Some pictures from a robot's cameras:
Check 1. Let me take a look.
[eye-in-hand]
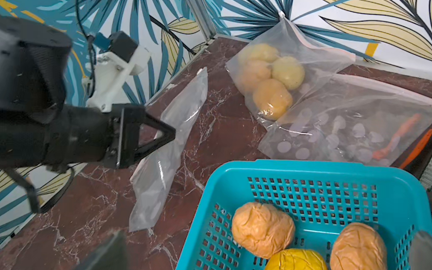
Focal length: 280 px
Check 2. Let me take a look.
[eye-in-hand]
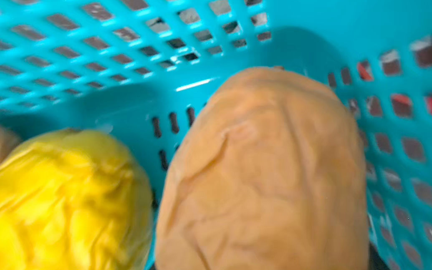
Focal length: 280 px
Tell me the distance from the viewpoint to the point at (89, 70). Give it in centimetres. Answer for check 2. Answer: 11.6
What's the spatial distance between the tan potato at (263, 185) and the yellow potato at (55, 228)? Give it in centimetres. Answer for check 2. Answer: 7.2
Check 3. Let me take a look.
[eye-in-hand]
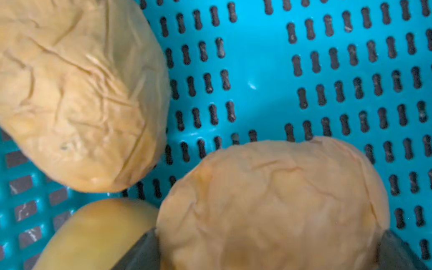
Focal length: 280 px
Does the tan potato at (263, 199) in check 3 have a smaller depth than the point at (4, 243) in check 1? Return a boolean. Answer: true
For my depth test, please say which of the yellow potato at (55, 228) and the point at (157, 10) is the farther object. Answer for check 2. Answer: yellow potato at (55, 228)
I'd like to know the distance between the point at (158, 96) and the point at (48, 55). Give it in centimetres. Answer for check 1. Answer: 51.3
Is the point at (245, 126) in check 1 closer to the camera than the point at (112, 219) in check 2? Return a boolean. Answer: false
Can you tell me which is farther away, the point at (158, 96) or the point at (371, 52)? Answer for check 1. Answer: point at (158, 96)
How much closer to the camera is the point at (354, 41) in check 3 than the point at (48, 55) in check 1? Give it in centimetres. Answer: 13.7
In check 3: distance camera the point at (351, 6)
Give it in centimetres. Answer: 11.7
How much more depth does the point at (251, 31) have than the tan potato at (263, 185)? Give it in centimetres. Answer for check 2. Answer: 3.3
